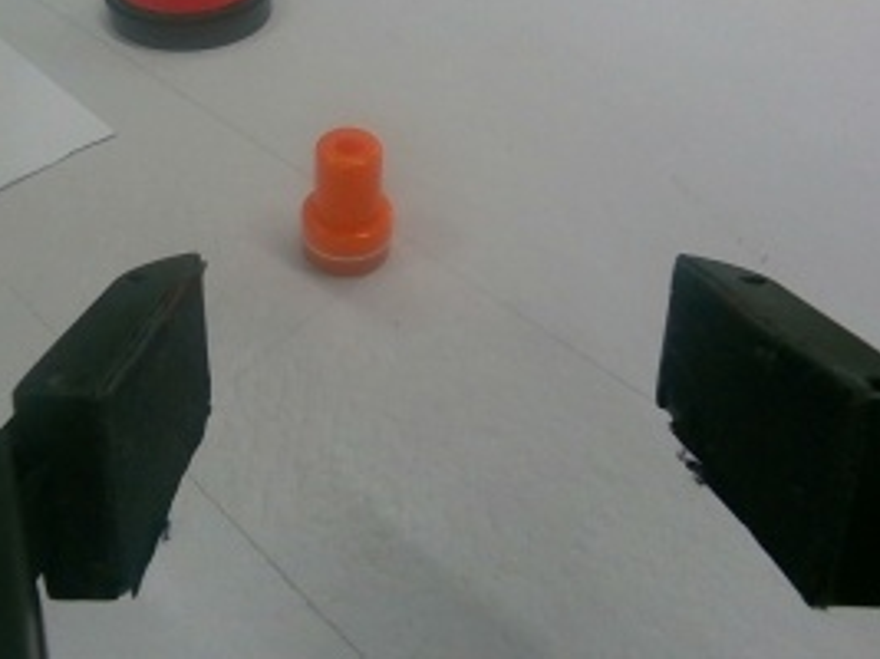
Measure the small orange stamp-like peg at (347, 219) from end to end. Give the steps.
Actual size ~ 4.0 cm
Edges: (347, 130), (347, 275)
Size in pixels = 275 - 130 = 145 px
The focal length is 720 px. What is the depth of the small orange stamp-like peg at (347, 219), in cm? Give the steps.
Depth = focal length * actual size / size in pixels = 720 * 4.0 / 145 = 19.9 cm
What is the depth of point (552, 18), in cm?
31.6
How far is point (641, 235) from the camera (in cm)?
22.2
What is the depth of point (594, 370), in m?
0.19
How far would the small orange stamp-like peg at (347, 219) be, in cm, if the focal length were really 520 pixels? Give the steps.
Depth = focal length * actual size / size in pixels = 520 * 4.0 / 145 = 14.3 cm
